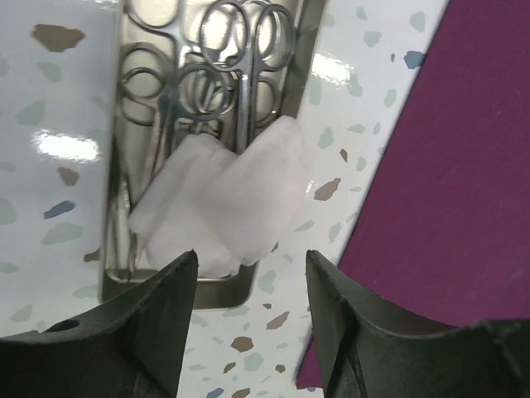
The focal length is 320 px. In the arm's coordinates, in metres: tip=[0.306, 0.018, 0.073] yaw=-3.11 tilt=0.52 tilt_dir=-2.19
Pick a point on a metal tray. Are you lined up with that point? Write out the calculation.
Metal tray: pixel (228, 292)
Going straight down, the gripper lands at: (237, 226)
Offset right in the image ≈ -0.002 m
Offset up in the image ≈ -0.061 m
Image right, in the arm's axes = (cos(yaw), sin(yaw)) = (cos(-3.11), sin(-3.11)) = (-1.000, -0.032)
Image up, in the arm's axes = (-sin(yaw), cos(yaw)) = (0.032, -1.000)
Move = offset right × image right + offset up × image up = -0.002 × (-1.000, -0.032) + (-0.061) × (0.032, -1.000) = (0.000, 0.061) m
Target = tip + move = (0.306, 0.018) + (0.000, 0.061) = (0.306, 0.079) m
Length of the move = √(0.000² + 0.061²) = 0.061 m
Lined up (within 0.02 m)? 0.061 ≥ 0.02, so no
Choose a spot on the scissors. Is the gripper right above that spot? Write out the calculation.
Scissors: pixel (249, 62)
Going straight down, the gripper lands at: (237, 226)
Offset right in the image ≈ 0.015 m
Offset up in the image ≈ 0.080 m
Image right, in the arm's axes = (cos(yaw), sin(yaw)) = (cos(-3.11), sin(-3.11)) = (-1.000, -0.032)
Image up, in the arm's axes = (-sin(yaw), cos(yaw)) = (0.032, -1.000)
Move = offset right × image right + offset up × image up = 0.015 × (-1.000, -0.032) + 0.080 × (0.032, -1.000) = (-0.012, -0.080) m
Target = tip + move = (0.306, 0.018) + (-0.012, -0.080) = (0.294, -0.062) m
Length of the move = √((-0.012)² + (-0.080)²) = 0.081 m
Lined up (within 0.02 m)? 0.081 ≥ 0.02, so no
